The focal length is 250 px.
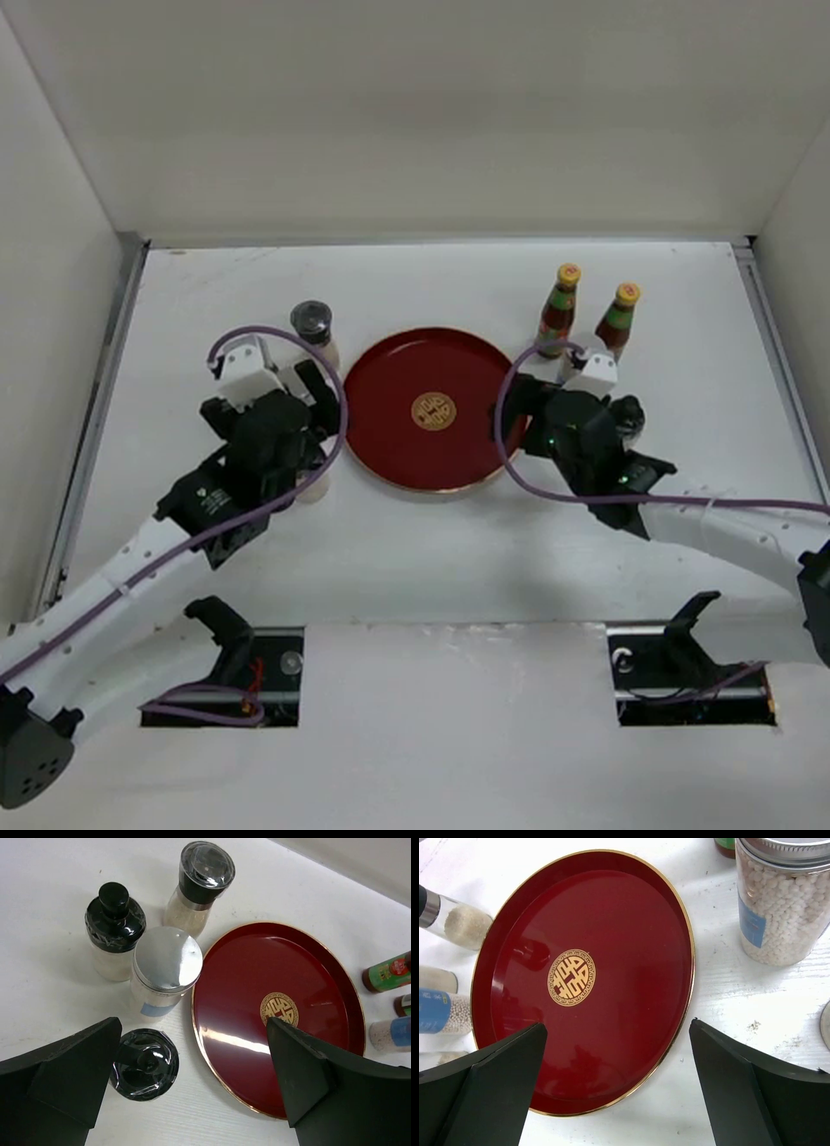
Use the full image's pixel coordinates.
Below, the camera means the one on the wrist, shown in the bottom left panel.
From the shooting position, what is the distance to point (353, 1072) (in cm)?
6.8

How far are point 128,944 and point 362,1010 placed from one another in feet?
1.28

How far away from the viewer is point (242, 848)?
480 mm

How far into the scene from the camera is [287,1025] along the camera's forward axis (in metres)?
0.13

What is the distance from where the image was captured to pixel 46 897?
34.1 centimetres

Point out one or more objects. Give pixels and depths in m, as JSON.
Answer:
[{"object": "black-capped jar", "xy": [142, 1064], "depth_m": 0.211}, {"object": "white table", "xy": [51, 889], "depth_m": 0.346}, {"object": "silver-lidded jar", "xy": [164, 976], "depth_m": 0.208}, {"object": "round red tray", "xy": [257, 979], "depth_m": 0.402}]

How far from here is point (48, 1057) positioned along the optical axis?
86mm

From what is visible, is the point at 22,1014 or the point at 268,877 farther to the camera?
the point at 268,877

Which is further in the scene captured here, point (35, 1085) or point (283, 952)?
point (283, 952)

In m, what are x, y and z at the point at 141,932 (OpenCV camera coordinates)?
(-0.061, -0.065, 0.259)

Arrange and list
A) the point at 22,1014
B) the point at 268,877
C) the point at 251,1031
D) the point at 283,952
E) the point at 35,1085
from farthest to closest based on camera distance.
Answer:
the point at 268,877 > the point at 283,952 > the point at 251,1031 > the point at 22,1014 > the point at 35,1085

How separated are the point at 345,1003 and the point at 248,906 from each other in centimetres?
24.4

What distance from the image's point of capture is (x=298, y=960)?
43.9 cm

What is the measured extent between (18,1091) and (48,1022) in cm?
26.7

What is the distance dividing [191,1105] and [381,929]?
0.54m

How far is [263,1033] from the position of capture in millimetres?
379

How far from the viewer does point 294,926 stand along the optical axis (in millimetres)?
464

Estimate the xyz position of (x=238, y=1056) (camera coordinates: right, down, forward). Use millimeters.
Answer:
(54, 87, 357)
